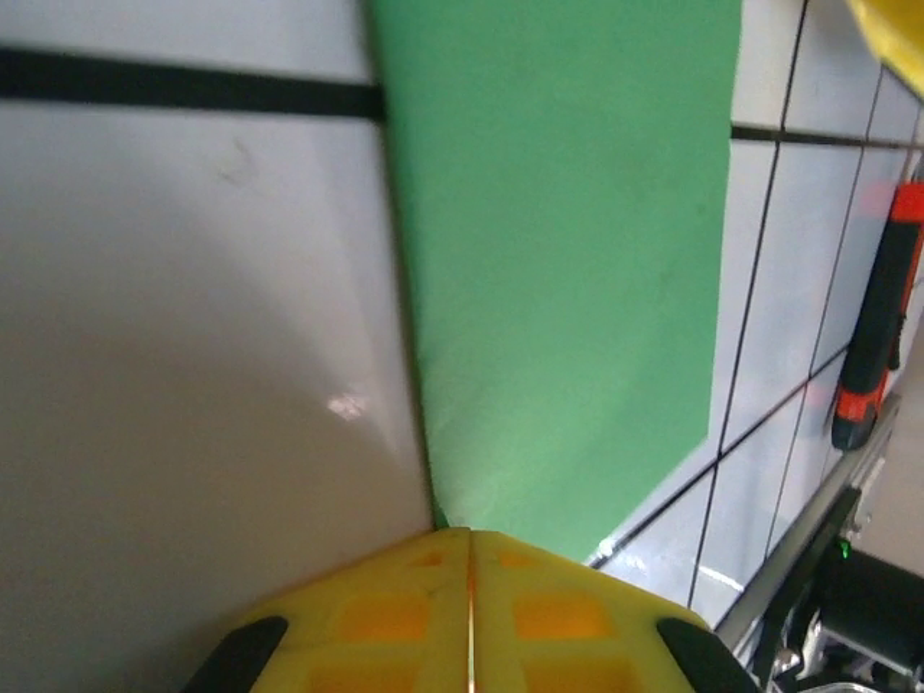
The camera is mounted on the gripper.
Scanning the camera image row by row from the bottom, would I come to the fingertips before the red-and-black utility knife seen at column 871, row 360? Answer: Yes.
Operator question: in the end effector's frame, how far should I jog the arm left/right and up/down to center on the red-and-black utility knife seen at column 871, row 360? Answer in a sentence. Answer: It's 0.214 meters right and 0.064 meters down.
